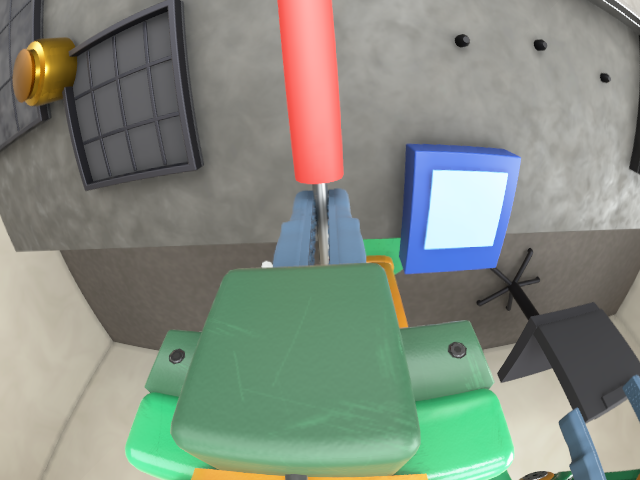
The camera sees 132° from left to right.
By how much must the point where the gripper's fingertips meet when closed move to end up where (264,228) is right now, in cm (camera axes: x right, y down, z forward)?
(-7.6, 0.7, 20.4)

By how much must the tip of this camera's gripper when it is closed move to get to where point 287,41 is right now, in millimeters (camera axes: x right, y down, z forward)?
(-16, -67, -64)

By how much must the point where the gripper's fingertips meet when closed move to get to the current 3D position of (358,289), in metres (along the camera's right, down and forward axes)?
(0.005, 0.031, -0.122)

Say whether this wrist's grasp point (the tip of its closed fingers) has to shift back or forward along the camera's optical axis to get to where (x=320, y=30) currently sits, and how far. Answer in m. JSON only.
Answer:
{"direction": "back", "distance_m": 0.068}

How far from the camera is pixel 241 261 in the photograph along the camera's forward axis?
132.9 cm

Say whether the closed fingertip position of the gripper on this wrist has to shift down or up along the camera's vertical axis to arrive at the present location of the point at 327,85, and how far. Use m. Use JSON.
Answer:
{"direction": "up", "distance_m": 0.047}

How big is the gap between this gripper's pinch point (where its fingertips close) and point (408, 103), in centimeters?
20.1

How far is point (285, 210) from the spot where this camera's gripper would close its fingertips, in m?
0.195

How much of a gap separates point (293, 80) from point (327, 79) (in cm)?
1.5

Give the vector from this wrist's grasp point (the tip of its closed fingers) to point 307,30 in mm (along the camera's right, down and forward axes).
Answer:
(-7, -69, -69)

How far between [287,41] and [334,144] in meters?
0.055

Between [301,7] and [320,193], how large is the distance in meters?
0.095

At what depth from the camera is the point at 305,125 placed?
0.121 meters

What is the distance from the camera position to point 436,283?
53.13 inches

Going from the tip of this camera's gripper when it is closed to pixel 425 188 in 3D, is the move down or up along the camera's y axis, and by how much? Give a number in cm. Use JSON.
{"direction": "up", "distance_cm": 3.4}

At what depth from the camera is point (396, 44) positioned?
0.246m

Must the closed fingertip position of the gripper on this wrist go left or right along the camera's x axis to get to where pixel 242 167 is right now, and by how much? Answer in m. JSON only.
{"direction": "left", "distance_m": 0.097}

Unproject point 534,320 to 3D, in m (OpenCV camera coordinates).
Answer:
(0.834, 0.313, 0.826)

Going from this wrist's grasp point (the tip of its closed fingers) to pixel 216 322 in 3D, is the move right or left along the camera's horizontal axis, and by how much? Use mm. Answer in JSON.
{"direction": "left", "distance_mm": 18}

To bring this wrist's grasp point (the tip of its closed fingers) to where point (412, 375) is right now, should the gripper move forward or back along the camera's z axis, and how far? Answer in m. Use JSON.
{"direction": "back", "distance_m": 0.115}
